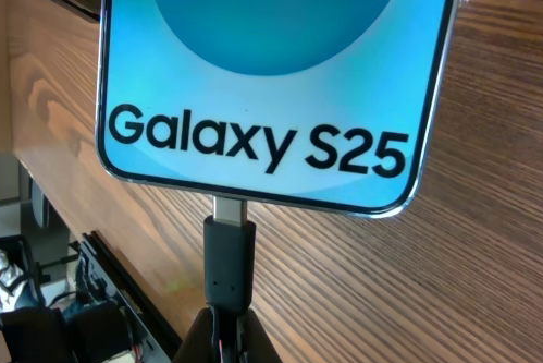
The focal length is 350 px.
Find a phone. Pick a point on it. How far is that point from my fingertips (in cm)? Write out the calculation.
Where the fingertips would meet: at (227, 325), depth ≈ 9.5 cm
Phone: at (267, 104), depth ≈ 7.2 cm
Ahead = object depth − fingertip depth = 7.2 − 9.5 = -2.3 cm
Right of the fingertips ≈ 0.8 cm
Down from the fingertips ≈ -5.3 cm
Total distance = √(ahead² + right² + down²) = √((-2.3)² + 0.8² + (-5.3)²) = 5.8 cm
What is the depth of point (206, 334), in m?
0.076
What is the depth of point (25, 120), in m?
0.656
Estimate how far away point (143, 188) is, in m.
0.393
